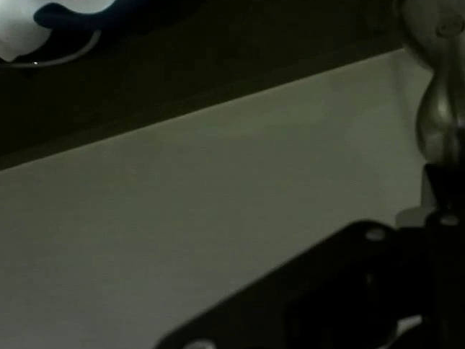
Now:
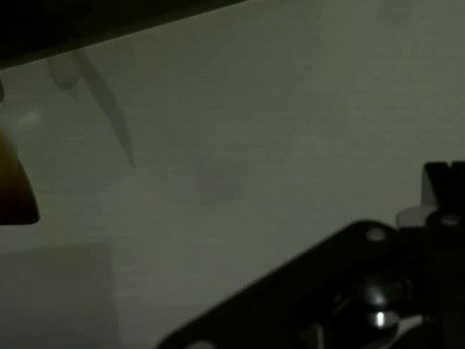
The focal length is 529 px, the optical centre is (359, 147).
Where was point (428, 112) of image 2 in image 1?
hidden
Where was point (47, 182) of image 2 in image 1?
out of view
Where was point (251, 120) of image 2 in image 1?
[130, 287]
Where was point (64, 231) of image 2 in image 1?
out of view
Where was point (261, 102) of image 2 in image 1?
[144, 262]
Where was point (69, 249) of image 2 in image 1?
out of view
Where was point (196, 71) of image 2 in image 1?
[68, 220]
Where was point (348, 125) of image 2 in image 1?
hidden
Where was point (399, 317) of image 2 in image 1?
on the gripper
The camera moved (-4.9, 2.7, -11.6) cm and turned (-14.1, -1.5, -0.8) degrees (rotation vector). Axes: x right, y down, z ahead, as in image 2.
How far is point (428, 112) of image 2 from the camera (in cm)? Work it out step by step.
Same point in image 1: hidden, so can't triangulate
Depth ~ 45.0 cm
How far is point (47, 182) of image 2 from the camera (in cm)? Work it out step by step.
Same point in image 1: out of view, so can't triangulate
Depth ~ 57.6 cm
